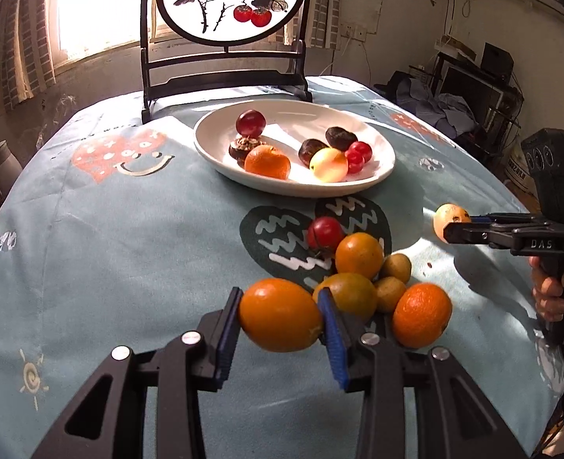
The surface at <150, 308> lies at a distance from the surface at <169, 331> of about 0.9 inches.
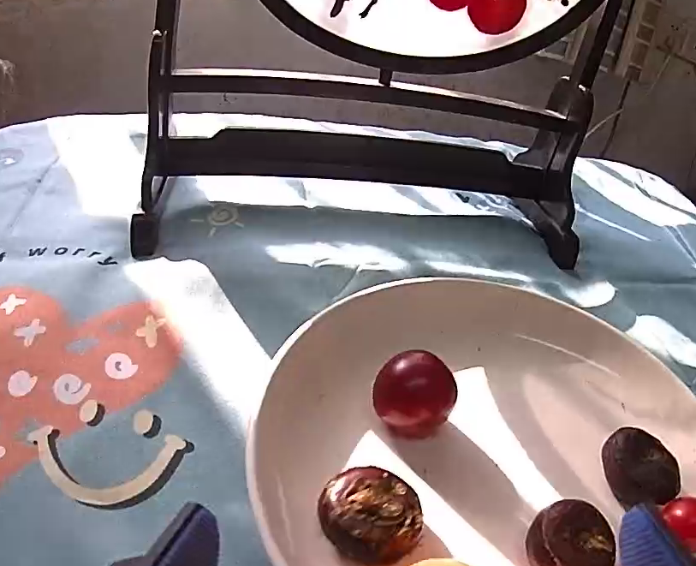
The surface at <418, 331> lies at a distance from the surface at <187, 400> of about 5.3 inches.
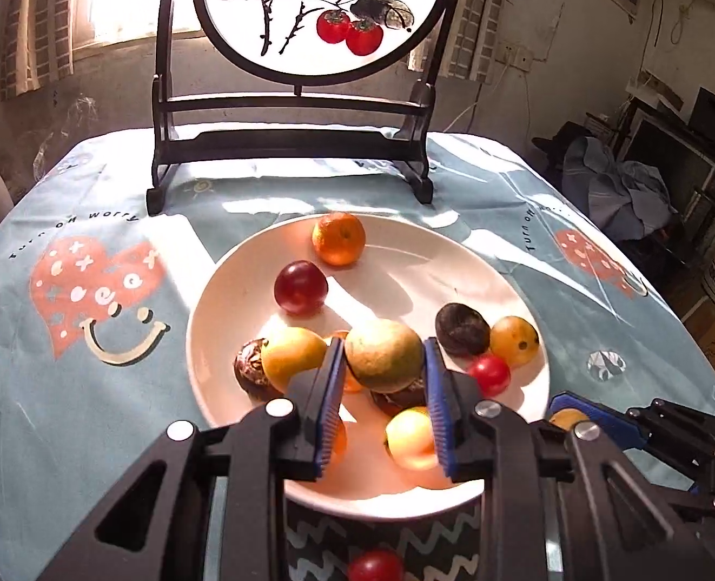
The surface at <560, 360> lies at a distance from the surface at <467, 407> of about 9.0 inches.
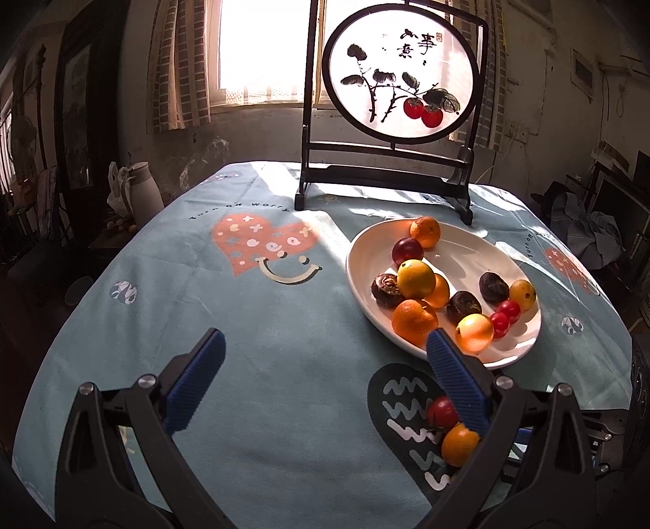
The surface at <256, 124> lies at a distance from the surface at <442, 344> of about 44.9 inches.
